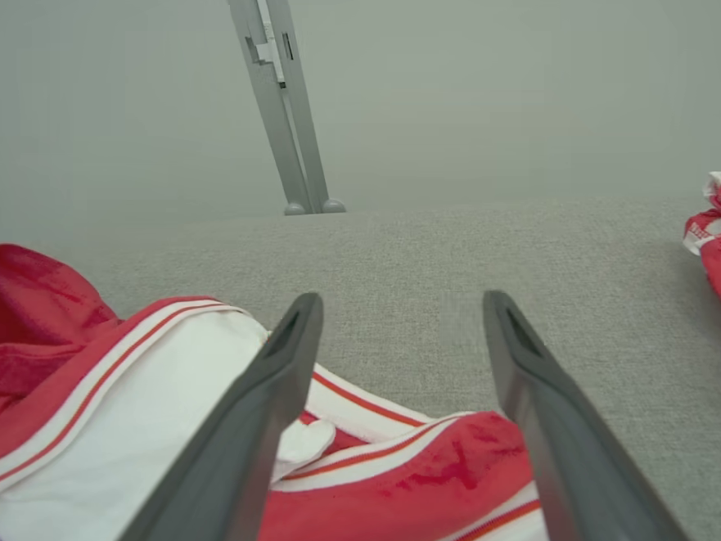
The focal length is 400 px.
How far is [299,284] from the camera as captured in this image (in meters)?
0.302

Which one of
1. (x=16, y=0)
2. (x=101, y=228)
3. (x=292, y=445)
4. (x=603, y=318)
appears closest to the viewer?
(x=292, y=445)

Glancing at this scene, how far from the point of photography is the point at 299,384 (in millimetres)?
88

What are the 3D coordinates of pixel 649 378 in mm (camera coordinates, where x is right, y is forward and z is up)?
(149, 198, -56)

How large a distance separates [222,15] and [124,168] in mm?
323

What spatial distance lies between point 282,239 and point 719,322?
32.3 cm

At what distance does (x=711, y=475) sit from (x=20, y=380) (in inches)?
13.09

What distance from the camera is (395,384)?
0.218 meters

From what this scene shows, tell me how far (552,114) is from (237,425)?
2.133 feet

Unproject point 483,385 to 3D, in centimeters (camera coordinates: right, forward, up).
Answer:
(6.5, 21.0, -6.0)

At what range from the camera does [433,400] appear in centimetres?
20.7

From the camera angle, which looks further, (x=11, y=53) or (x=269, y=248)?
(x=11, y=53)

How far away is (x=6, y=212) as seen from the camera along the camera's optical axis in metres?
0.816

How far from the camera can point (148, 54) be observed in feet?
2.011

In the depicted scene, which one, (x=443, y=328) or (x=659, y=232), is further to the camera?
(x=659, y=232)

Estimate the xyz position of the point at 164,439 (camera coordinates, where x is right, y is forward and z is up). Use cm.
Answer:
(-8.3, 17.6, -7.2)

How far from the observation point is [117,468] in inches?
6.43

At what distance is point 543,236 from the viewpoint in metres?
0.318

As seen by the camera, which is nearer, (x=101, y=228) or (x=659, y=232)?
(x=659, y=232)

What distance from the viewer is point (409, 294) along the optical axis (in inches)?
10.92

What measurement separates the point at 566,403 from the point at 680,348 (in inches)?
7.71

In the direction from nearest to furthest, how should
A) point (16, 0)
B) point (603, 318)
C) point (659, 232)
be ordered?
1. point (603, 318)
2. point (659, 232)
3. point (16, 0)

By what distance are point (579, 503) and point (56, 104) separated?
867 mm
